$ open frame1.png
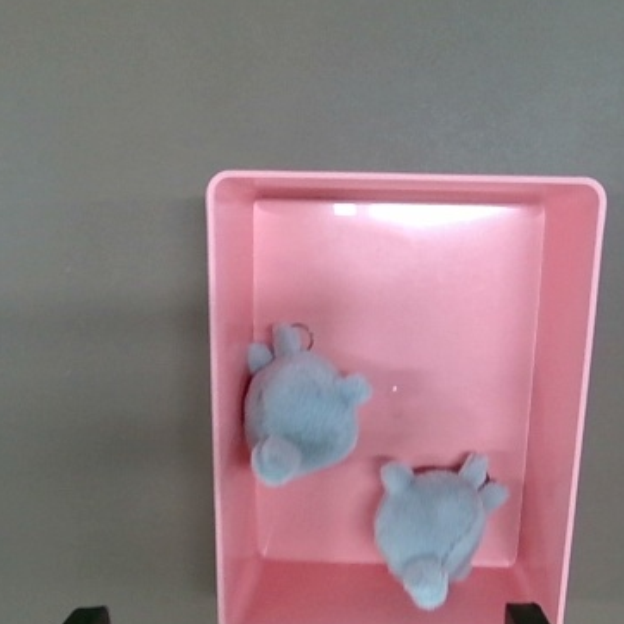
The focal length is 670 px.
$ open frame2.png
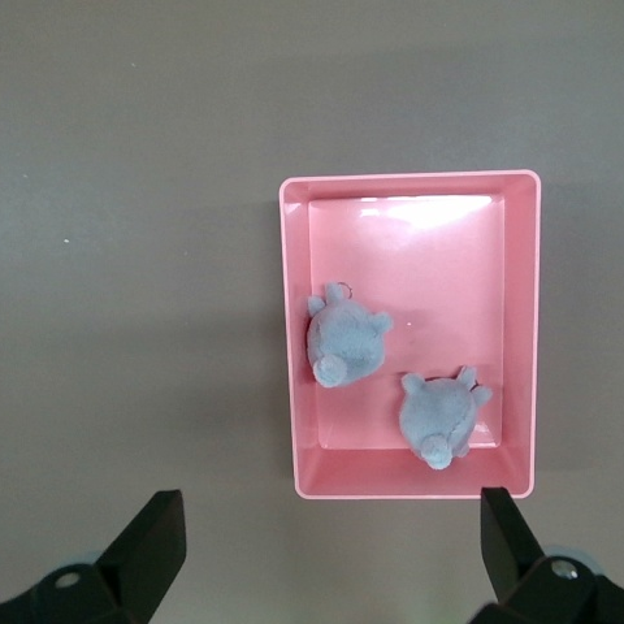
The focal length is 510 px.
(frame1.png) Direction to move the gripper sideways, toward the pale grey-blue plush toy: right.
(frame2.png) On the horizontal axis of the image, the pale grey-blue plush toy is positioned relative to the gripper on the right.
